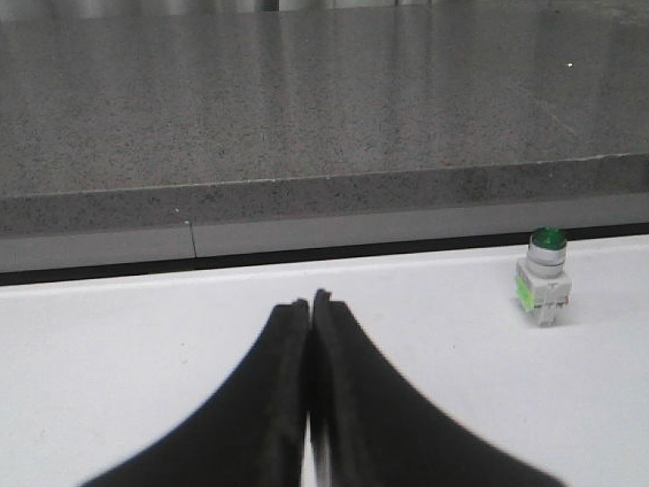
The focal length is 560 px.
Q1. Please give distance of the surface at <182, 17> from the surface at <388, 338>. Measure in centimetres.
A1. approximately 75.8 cm

Q2. What's the distance between the surface at <504, 114> and the surface at <612, 165>? Measure in centimetres.
A2. approximately 12.5 cm

Q3. Is it the case that the surface at <597, 324> is closer to the camera than the surface at <182, 17>? (yes/no)
A3. yes

Q4. Check whether the distance from the camera to the surface at <504, 114> exceeds 93 cm. (yes/no)
A4. no

Q5. Which sits in front relative to the camera, the surface at <612, 165> or the surface at <450, 476>?
A5. the surface at <450, 476>

